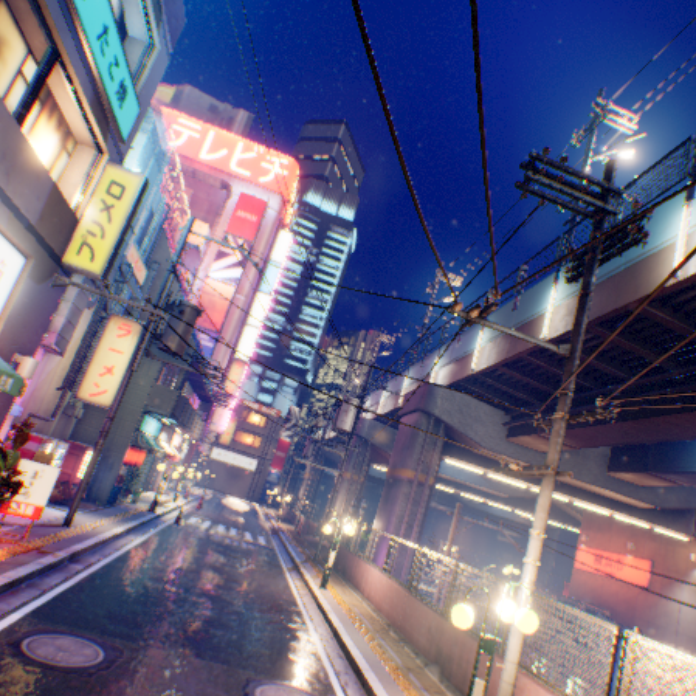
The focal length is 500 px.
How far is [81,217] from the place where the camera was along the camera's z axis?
1079cm

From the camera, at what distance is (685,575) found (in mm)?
25697

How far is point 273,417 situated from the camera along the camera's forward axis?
2697 inches

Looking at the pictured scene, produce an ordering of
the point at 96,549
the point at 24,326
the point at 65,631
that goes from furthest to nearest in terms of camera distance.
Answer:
the point at 96,549, the point at 24,326, the point at 65,631

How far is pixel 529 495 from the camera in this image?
37222mm

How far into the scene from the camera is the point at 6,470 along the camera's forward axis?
9591mm

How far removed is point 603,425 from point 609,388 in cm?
137

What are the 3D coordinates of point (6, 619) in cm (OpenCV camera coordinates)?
(-494, 395, 686)

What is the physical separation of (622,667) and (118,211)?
12.0 metres

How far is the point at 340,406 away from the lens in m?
24.8

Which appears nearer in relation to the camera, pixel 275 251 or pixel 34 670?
pixel 34 670

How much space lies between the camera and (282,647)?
30.2 ft

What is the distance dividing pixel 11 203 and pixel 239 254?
125 ft

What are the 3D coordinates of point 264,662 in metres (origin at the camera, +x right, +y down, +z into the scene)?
(-1.45, 5.45, 8.10)

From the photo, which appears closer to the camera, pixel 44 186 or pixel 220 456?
pixel 44 186

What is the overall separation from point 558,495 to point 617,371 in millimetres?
11604

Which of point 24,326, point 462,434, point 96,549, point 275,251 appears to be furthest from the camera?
point 275,251

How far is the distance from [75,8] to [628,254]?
12756mm

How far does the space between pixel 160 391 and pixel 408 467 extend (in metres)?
11.6

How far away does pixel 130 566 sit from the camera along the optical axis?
39.1 ft

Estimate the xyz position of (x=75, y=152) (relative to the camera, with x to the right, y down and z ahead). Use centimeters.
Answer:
(-583, -410, 1101)

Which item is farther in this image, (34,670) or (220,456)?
(220,456)

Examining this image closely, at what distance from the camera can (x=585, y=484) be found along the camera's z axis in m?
23.5
